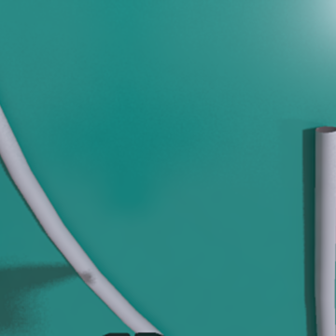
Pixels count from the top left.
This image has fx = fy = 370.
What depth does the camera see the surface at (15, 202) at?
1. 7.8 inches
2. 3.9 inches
2
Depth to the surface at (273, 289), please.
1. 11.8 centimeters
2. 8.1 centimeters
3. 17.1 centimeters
1
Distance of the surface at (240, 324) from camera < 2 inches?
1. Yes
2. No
2
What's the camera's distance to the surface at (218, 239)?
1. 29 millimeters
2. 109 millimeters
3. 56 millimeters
2
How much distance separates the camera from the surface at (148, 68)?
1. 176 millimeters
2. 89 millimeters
2
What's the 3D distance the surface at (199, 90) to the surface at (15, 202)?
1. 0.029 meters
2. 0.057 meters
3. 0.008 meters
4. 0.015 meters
2
